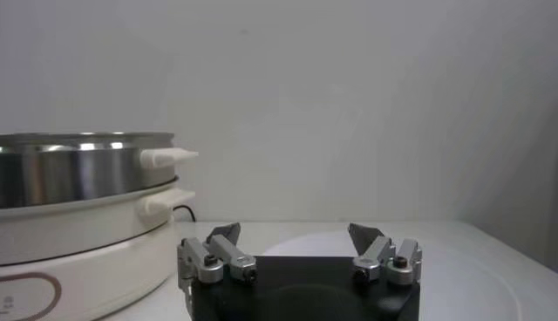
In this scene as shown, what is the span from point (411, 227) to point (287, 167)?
1.029 feet

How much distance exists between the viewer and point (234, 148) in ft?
2.328

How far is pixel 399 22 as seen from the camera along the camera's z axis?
638mm

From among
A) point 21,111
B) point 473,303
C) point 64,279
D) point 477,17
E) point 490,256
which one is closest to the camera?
point 64,279

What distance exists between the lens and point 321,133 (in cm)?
68.3

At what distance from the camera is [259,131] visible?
69.8 centimetres

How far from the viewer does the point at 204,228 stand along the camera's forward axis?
2.205ft

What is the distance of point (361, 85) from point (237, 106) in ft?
0.979

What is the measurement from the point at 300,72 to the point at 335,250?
15.95 inches

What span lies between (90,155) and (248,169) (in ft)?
1.395

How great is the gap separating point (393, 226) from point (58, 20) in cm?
97.3

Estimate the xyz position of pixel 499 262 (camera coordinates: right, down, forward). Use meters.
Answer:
(0.351, 0.162, 0.458)

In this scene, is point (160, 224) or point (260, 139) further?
point (260, 139)

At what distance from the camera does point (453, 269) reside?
0.434m

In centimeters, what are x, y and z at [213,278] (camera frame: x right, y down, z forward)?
(-3.4, 5.8, 14.0)

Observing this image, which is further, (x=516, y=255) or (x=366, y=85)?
(x=366, y=85)

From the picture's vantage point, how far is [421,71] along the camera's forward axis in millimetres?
646

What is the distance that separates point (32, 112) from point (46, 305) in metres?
0.689

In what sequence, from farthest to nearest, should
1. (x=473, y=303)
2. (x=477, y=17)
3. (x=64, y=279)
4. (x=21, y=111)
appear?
(x=21, y=111)
(x=477, y=17)
(x=473, y=303)
(x=64, y=279)

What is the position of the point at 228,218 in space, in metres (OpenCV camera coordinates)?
(-0.136, 0.144, 0.727)

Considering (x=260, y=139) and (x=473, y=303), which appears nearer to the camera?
(x=473, y=303)

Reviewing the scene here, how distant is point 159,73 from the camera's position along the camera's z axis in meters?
0.712

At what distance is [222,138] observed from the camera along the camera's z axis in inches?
27.95
